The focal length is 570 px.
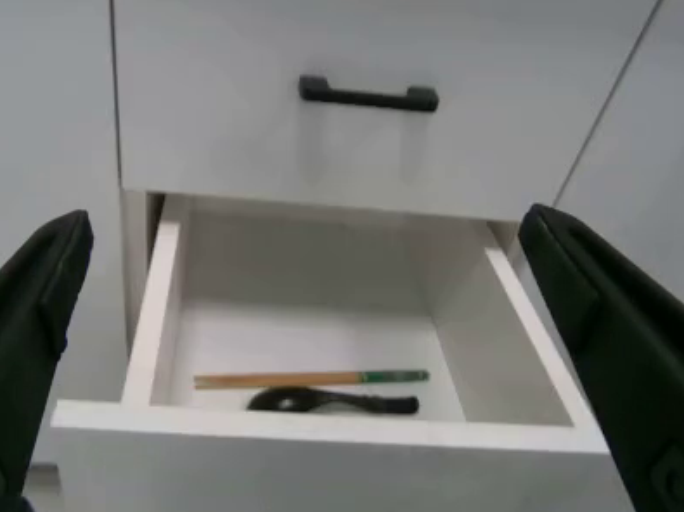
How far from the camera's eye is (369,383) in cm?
58.4

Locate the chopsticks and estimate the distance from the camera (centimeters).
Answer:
(307, 381), 56.3 centimeters

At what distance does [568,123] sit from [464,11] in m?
0.134

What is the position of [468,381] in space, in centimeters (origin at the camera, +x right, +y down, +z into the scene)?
(12.3, 12.3, 57.6)

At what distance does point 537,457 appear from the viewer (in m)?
0.353

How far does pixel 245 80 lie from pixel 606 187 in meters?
0.325

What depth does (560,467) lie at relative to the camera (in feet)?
1.190

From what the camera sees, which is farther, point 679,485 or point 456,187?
point 456,187

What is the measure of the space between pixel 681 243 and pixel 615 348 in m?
0.540

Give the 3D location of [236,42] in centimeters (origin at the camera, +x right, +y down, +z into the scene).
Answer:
(-7.2, -14.7, 38.1)

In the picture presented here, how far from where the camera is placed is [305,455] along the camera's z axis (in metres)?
0.327

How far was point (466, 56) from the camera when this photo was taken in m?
0.417

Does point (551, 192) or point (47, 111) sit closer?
point (47, 111)

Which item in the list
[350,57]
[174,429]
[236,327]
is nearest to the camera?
[174,429]

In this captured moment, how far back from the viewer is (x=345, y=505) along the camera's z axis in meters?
0.366

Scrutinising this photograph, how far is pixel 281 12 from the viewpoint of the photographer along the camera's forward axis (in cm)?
37.5

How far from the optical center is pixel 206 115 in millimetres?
409

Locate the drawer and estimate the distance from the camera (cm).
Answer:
[322, 445], 32.2 cm

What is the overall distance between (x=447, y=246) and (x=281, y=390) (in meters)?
0.238
